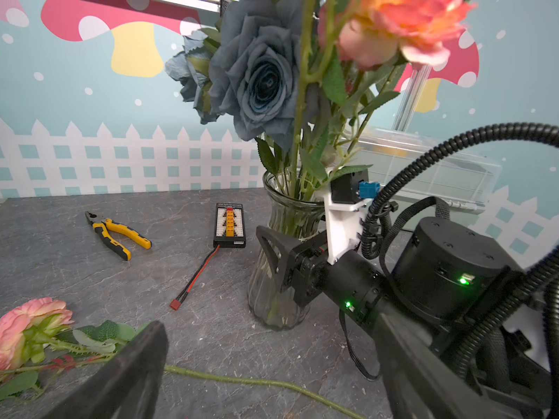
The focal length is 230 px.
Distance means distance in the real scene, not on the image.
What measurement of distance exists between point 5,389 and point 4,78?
1.763ft

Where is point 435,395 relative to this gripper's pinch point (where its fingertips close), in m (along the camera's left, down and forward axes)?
(-0.044, -0.003, -0.033)

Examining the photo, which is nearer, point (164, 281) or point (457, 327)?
point (457, 327)

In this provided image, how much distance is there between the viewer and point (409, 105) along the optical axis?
85.3 centimetres

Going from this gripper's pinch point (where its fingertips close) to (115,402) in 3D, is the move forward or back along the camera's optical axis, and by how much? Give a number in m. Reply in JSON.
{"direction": "back", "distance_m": 0.030}

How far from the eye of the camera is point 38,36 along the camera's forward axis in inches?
16.90

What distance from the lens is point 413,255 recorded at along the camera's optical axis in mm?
181

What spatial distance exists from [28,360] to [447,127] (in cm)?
105.2

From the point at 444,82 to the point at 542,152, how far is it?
0.326 metres

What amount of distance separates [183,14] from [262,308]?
602mm

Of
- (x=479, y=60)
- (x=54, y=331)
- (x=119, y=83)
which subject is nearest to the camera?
(x=54, y=331)

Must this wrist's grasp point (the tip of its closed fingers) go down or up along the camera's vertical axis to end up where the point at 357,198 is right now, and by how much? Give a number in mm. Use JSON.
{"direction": "up", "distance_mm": 58}

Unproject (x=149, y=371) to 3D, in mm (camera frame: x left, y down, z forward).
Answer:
(47, 54, 83)

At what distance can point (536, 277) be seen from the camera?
0.501 feet

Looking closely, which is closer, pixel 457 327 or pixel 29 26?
pixel 457 327

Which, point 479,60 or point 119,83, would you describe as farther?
point 479,60

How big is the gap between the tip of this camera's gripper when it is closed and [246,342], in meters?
0.283

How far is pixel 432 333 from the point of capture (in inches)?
7.25

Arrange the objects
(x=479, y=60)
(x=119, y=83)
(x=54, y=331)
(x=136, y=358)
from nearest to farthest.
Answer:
(x=136, y=358) < (x=54, y=331) < (x=119, y=83) < (x=479, y=60)

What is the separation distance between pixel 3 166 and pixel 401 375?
2.614ft

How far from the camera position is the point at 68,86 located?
48.1 cm

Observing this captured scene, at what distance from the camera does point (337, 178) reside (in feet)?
0.731

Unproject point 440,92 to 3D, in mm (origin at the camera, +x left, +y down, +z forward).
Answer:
(-519, -356, 774)

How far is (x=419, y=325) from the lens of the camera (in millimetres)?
187

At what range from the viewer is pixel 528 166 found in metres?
0.598

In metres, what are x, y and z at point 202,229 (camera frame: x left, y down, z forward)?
(0.178, 0.042, 0.532)

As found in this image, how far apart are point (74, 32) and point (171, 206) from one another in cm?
38.3
